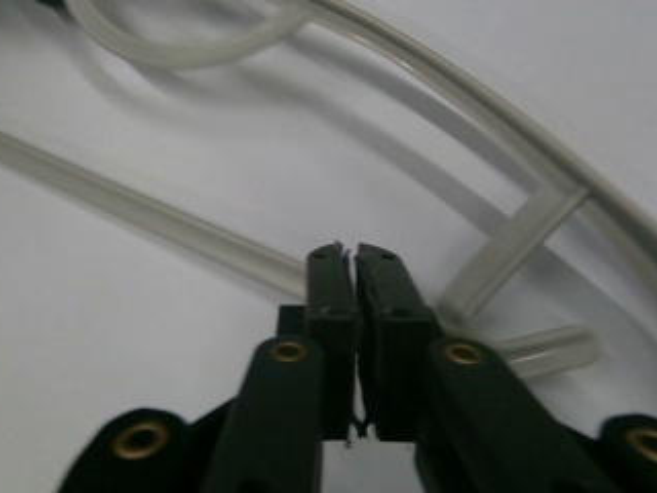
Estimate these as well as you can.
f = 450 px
Query: Distance from camera: which is greater, pixel (175, 307) or pixel (573, 40)?
Result: pixel (573, 40)
Query: For this image, determine the depth of the straight bar at (97, 200). [m] Leave out the unit.
Result: 0.158
Query: Please determine whether pixel (446, 142) is closer to the camera than pixel (637, 300). Write 1 for yes and 0 for no.
Result: 0
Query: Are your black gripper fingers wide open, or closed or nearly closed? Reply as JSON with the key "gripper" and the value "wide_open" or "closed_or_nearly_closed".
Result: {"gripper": "closed_or_nearly_closed"}
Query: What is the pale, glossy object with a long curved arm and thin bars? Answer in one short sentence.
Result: It looks like a plastic clothes hanger.
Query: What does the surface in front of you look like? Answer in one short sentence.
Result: It is a plain, smooth white or light grey surface.
